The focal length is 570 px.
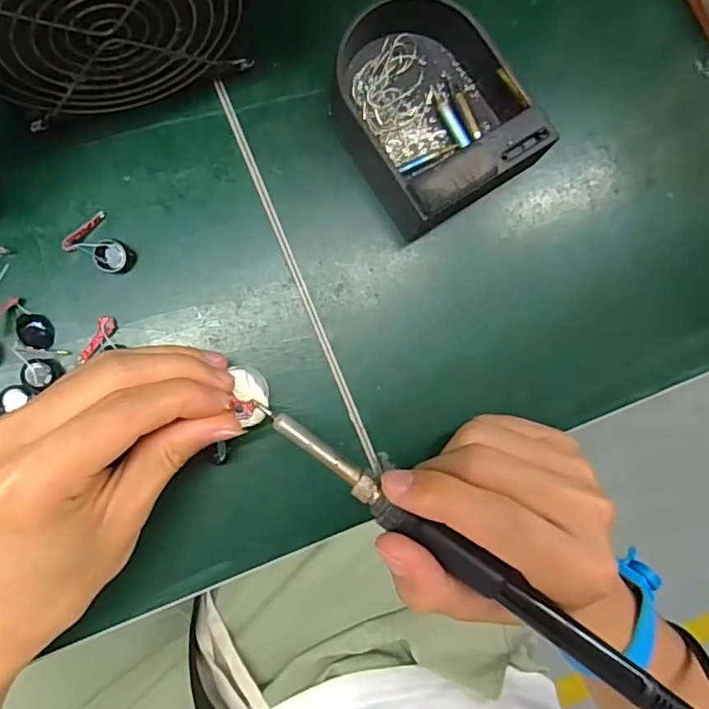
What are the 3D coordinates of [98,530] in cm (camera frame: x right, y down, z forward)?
(-9.7, 6.6, 20.7)

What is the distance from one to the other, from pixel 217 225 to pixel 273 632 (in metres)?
0.33

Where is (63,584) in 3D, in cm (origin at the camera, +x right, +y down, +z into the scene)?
(-10.8, 8.4, 20.2)

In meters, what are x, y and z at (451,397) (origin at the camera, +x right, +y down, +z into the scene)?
(0.046, 0.021, 0.294)

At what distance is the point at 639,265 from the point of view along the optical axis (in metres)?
0.31

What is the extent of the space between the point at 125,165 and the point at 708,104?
0.983 ft

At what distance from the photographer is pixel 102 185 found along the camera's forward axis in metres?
0.27

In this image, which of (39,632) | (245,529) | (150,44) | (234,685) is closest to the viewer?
(39,632)

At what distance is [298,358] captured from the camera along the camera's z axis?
280 millimetres

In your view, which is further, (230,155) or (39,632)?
(230,155)

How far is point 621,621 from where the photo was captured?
305 millimetres

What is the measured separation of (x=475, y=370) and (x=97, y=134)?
22.8 cm

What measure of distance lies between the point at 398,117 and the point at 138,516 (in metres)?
0.22

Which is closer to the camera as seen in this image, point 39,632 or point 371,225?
point 39,632

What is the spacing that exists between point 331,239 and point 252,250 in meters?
0.04

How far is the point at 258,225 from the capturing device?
281 mm

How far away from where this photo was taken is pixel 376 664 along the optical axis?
17.83 inches

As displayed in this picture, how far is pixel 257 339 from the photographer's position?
278mm

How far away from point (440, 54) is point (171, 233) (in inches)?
6.45

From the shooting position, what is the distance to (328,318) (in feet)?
0.93

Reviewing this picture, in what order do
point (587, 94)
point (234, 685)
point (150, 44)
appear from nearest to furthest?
point (150, 44) < point (587, 94) < point (234, 685)

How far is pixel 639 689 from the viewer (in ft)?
0.75

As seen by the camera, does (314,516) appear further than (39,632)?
Yes
